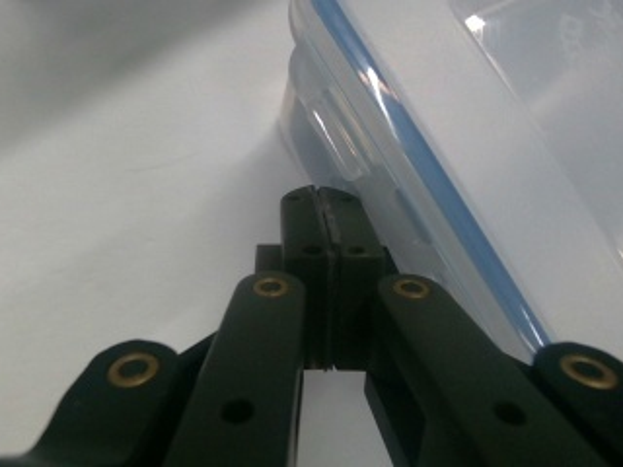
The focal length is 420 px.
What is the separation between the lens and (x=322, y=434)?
124mm

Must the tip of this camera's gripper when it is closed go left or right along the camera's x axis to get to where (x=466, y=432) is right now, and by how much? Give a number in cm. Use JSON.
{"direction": "right", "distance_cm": 1.9}

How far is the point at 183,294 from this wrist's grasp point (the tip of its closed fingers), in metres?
0.05

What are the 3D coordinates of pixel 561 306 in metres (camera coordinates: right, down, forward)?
(0.086, 0.025, 0.151)

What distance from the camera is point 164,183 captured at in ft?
0.43

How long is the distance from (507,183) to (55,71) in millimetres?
160

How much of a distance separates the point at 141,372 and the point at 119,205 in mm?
81

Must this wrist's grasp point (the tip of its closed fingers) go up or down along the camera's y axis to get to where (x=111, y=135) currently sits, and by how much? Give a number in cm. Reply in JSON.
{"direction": "up", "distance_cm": 2.7}

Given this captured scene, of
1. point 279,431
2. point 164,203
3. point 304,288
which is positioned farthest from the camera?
point 164,203

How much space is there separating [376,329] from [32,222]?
106 millimetres

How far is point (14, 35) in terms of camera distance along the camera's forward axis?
132 millimetres

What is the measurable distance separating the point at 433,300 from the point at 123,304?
3.52 inches

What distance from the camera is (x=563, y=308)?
0.494 ft

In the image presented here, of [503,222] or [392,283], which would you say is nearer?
[392,283]

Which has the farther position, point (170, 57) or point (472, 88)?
point (472, 88)

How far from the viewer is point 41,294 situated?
0.12 metres

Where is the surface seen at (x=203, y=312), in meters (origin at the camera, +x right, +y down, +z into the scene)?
(-0.033, 0.024, 0.125)

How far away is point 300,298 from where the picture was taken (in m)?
0.08

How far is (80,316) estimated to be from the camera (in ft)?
0.39

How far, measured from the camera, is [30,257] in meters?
0.12

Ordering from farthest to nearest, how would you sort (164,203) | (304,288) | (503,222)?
(503,222) > (164,203) > (304,288)

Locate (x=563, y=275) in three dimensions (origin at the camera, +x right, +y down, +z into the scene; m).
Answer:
(0.089, 0.015, 0.154)

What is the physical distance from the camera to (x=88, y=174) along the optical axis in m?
0.13

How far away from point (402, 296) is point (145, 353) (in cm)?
4.5

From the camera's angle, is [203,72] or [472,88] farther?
[472,88]

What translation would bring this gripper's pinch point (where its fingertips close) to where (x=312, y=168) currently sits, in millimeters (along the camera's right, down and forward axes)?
(1, -15, 22)
